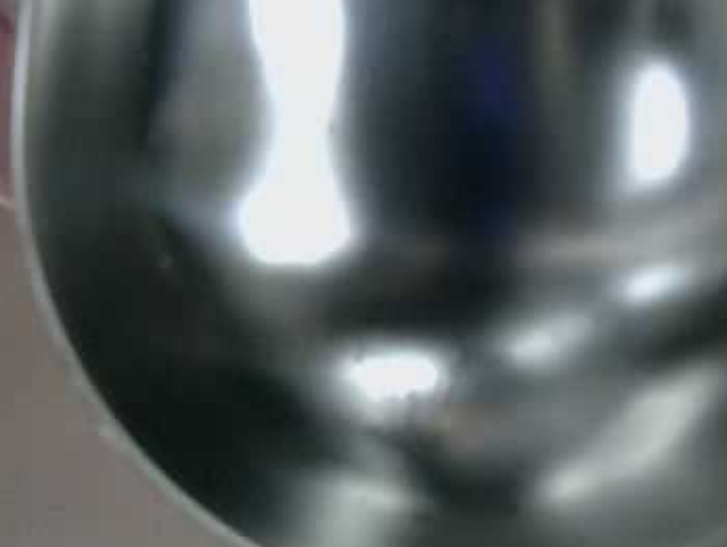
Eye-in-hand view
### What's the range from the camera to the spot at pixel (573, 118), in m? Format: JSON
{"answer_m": 0.120}

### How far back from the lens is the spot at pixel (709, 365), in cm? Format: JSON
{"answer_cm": 11.6}

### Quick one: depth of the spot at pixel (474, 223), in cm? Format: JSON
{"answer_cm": 12.0}

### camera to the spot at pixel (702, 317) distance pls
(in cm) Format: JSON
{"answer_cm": 11.7}

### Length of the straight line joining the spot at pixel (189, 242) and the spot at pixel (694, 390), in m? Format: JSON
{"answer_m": 0.064}

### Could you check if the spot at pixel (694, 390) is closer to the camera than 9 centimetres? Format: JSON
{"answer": false}

